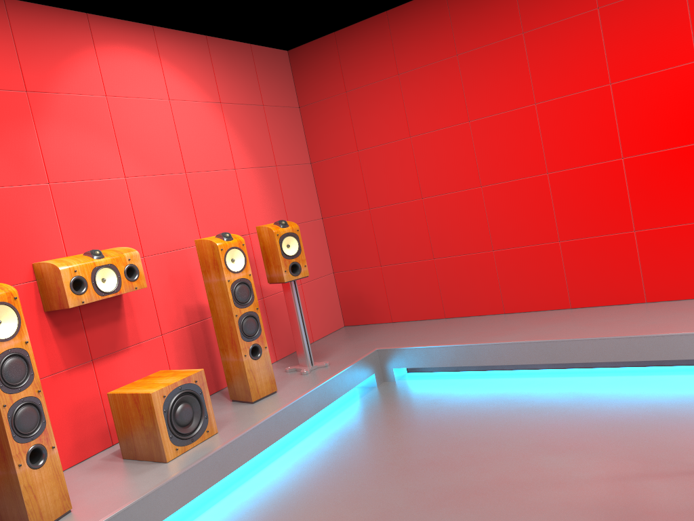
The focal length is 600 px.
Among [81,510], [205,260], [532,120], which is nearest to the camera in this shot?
[81,510]

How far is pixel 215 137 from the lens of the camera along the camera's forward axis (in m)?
4.38

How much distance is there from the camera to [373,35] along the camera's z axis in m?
4.82

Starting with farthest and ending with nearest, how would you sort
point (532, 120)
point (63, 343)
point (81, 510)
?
point (532, 120), point (63, 343), point (81, 510)

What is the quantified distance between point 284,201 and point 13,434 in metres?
2.94

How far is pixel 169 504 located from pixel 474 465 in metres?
1.41

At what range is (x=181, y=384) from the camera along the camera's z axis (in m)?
3.08

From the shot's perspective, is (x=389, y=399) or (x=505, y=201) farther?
(x=505, y=201)

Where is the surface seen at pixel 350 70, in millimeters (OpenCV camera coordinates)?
(31, -1571, 4985)

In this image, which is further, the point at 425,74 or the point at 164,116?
the point at 425,74

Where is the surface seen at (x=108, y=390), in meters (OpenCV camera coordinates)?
(-1.36, 0.74, 3.41)

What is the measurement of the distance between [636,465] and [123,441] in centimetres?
245

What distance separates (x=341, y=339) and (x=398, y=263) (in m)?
0.80

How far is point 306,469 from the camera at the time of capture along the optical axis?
316cm

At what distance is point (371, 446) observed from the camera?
328 cm

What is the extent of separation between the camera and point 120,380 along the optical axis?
3483 millimetres

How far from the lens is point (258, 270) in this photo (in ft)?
15.1

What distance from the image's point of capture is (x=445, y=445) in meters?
3.10

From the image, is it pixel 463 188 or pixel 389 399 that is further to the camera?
pixel 463 188

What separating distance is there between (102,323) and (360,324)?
2480 mm

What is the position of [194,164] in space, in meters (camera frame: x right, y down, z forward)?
(-1.06, -0.67, 4.18)

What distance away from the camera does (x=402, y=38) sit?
4.70 m

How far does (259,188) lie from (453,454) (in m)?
2.62
